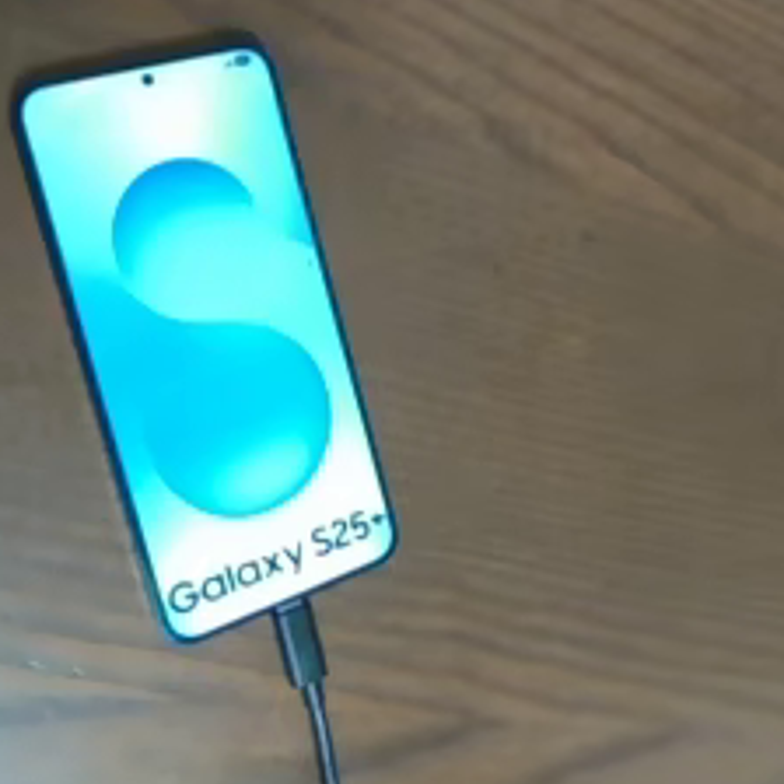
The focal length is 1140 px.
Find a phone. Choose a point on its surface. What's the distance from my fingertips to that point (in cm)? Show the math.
Where the fingertips would meet: at (378, 716), depth ≈ 9.5 cm
Phone: at (152, 124), depth ≈ 30.8 cm
Ahead = object depth − fingertip depth = 30.8 − 9.5 = 21.3 cm
Right of the fingertips ≈ -6.3 cm
Down from the fingertips ≈ -8.5 cm
Distance = √(ahead² + right² + down²) = √(21.3² + (-6.3)² + (-8.5)²) = 23.8 cm
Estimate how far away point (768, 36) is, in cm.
43.1
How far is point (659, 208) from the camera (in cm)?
40.4
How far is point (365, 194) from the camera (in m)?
0.349
